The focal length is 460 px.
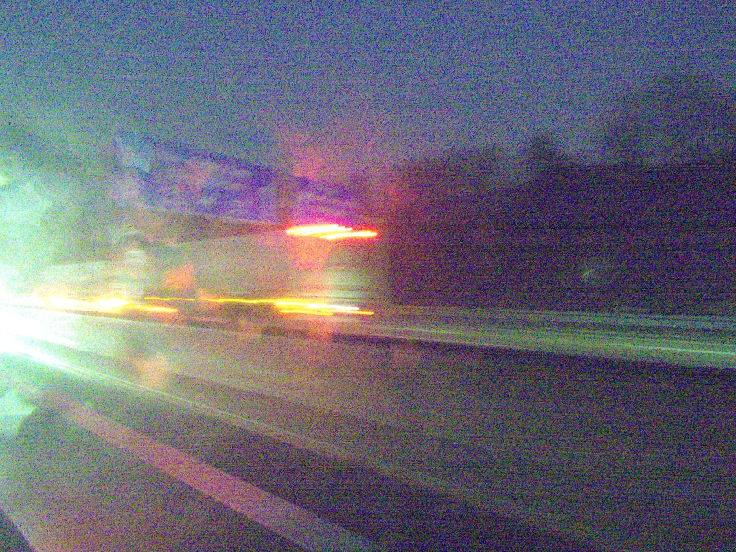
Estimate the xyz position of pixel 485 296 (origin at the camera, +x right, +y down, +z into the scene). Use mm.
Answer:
(8150, 1347, 32555)

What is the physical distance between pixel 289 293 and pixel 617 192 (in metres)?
28.3

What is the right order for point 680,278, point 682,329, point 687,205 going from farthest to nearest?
point 687,205
point 680,278
point 682,329

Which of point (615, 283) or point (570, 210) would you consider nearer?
point (615, 283)

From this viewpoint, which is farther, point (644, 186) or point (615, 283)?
point (644, 186)

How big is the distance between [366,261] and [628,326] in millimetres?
14782

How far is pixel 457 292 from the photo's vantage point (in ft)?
114

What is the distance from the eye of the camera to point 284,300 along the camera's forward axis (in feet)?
56.1

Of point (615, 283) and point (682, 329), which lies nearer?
point (682, 329)

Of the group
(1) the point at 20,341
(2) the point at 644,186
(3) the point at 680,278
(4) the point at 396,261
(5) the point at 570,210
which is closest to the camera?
(1) the point at 20,341

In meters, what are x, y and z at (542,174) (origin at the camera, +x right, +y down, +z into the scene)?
(14.83, -8.42, 39.97)

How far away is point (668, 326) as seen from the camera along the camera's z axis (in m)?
21.8

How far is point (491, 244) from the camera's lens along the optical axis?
123 ft

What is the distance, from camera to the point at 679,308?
2472 centimetres

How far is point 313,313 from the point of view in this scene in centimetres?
1604

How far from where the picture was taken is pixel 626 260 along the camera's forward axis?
30408 millimetres

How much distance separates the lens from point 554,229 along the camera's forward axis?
37.8 meters

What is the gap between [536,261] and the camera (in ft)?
112

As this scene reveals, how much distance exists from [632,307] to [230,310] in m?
18.9

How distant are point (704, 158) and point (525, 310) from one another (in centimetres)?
1988

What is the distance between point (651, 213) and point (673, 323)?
1369 cm

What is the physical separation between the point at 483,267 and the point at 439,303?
5160 millimetres

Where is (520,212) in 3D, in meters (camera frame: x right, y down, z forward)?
(13.82, -5.57, 42.28)
